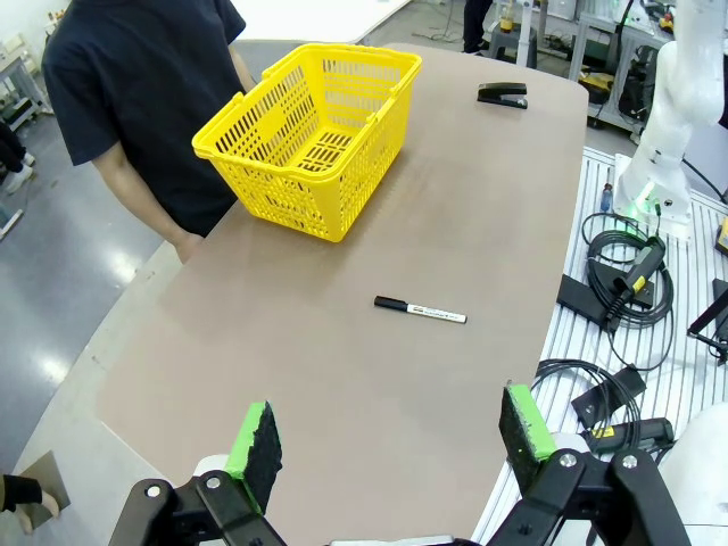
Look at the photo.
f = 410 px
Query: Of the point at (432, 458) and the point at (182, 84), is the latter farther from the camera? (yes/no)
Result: Yes
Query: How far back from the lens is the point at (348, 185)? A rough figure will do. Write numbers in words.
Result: Five hundred ninety millimetres
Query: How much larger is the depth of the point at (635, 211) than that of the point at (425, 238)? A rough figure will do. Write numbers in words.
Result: One hundred forty-six millimetres
